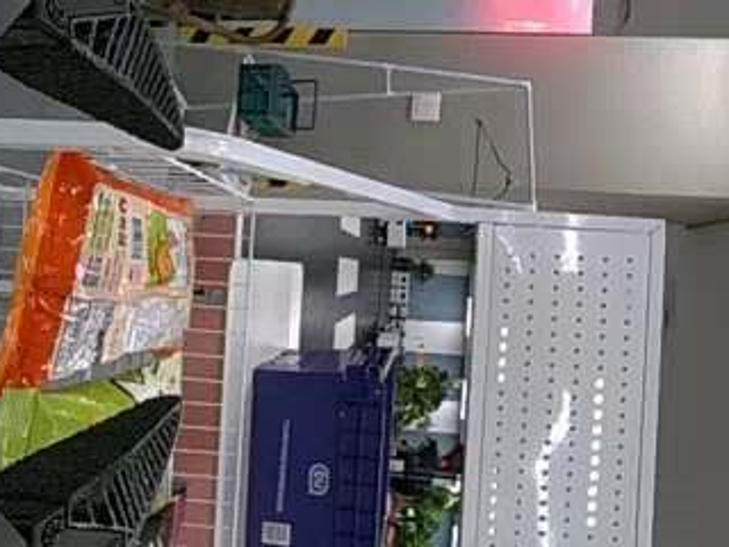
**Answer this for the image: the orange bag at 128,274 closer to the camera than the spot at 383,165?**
Yes.

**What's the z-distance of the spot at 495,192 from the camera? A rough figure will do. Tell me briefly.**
2.1 m or so.

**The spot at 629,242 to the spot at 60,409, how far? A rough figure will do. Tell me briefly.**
Roughly 0.5 m in a straight line.

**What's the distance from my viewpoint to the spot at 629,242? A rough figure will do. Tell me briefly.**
0.5 m or so.

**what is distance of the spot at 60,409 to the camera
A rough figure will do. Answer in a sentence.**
The spot at 60,409 sits about 0.3 m away.

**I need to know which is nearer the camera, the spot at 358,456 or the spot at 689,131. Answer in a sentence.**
The spot at 358,456 is closer to the camera.

